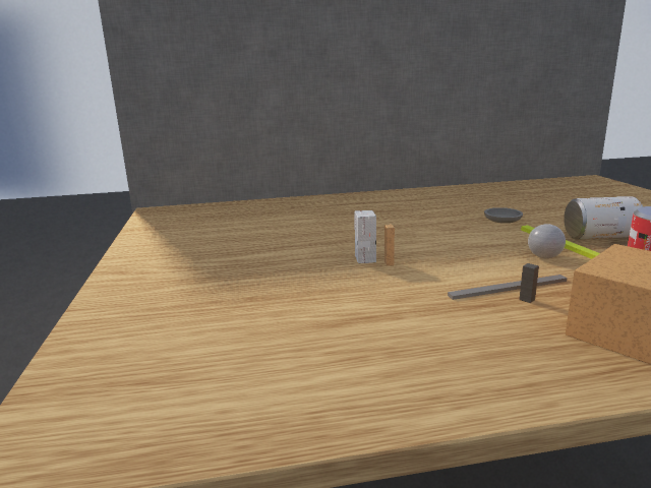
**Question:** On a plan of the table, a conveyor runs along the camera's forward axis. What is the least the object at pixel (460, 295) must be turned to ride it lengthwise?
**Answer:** Approx. 75°

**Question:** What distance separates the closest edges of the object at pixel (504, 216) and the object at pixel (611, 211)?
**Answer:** Approx. 9 cm

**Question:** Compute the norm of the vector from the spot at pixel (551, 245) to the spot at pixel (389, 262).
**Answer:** Approx. 26 cm

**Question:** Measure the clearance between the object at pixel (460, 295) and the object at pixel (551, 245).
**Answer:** Approx. 6 cm

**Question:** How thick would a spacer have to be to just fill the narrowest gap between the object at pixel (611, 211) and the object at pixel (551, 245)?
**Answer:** Approx. 8 cm

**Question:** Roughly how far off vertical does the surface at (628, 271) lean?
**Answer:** Approx. 90°

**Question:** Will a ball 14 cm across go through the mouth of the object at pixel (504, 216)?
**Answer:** No

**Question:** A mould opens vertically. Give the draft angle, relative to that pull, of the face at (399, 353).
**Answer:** Approx. 90°

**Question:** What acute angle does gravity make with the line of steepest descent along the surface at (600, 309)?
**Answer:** Approx. 0°

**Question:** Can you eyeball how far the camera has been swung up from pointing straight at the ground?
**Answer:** Approx. 71°

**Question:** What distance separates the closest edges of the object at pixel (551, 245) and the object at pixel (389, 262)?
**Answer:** Approx. 22 cm

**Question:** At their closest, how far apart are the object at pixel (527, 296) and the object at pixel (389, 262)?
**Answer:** Approx. 21 cm

